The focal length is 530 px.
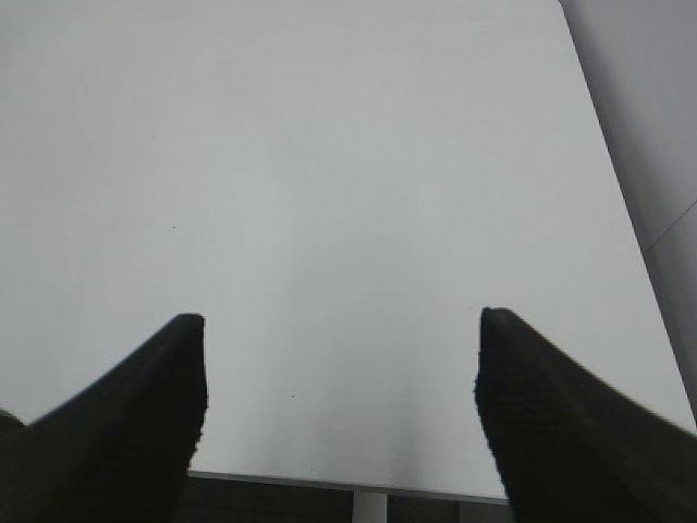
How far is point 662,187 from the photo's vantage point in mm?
504

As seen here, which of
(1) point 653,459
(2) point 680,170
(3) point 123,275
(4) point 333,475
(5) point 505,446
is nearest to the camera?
(1) point 653,459

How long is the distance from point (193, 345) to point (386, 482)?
0.24 metres

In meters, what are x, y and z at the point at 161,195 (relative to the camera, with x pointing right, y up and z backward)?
(-0.144, 0.035, -0.407)

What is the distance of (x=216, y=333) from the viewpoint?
0.35m

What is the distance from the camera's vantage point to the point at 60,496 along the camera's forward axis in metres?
0.06

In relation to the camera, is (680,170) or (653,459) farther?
(680,170)

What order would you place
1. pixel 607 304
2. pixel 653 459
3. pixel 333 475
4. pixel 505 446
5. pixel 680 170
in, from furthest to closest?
1. pixel 680 170
2. pixel 607 304
3. pixel 333 475
4. pixel 505 446
5. pixel 653 459

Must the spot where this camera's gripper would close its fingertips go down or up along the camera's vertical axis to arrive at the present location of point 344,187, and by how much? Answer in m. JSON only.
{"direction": "up", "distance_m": 0.069}

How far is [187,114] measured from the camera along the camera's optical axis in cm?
45.9

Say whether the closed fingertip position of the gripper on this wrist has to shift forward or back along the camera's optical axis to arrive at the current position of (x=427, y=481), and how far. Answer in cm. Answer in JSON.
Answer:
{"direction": "forward", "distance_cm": 19.4}

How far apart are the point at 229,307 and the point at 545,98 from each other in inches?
14.91

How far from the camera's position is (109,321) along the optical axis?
344mm

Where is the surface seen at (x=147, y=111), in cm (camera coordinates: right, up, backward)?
(-17.2, 11.0, -45.5)

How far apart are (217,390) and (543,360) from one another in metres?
0.27

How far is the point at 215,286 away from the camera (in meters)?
0.37

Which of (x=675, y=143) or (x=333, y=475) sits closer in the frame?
(x=333, y=475)

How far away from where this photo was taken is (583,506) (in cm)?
7.4

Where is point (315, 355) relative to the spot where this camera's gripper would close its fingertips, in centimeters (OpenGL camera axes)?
(-2.2, -4.9, -22.8)

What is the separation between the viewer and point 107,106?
45.2 centimetres

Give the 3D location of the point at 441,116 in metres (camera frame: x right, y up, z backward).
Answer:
(0.085, 0.118, -0.503)

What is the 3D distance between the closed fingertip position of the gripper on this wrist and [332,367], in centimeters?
23.2

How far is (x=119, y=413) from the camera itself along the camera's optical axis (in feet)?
0.26

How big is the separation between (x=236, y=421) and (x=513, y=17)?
0.53 meters

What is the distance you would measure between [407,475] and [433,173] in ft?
0.80

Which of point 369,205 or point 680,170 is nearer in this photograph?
point 369,205

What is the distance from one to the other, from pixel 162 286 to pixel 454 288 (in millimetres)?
206
